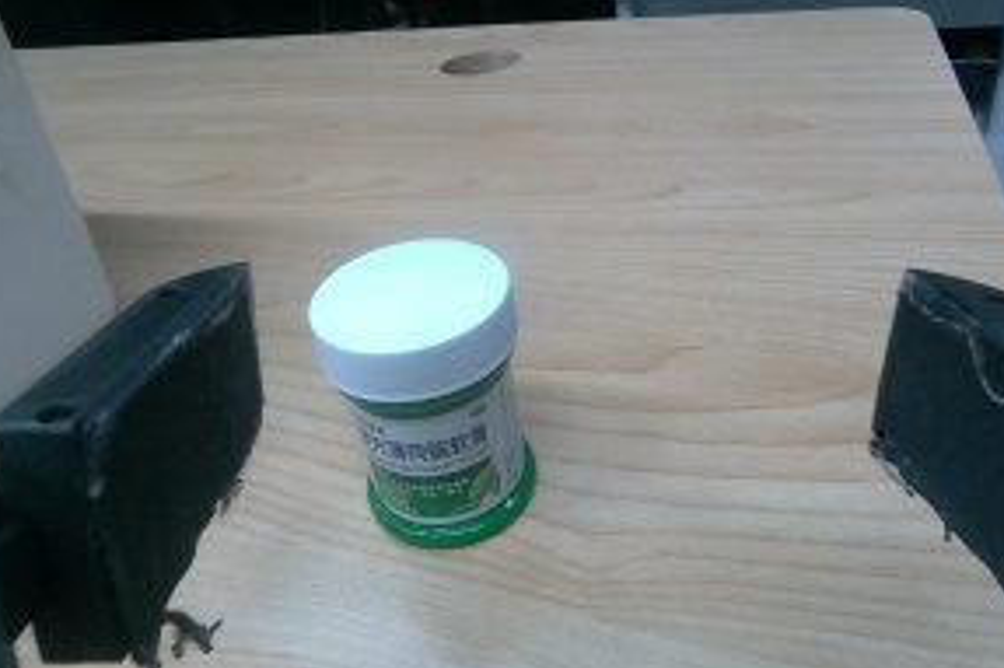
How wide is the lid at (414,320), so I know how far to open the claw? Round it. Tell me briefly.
The lid at (414,320) is roughly 4 cm across.

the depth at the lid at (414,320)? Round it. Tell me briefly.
The depth of the lid at (414,320) is 14 cm.

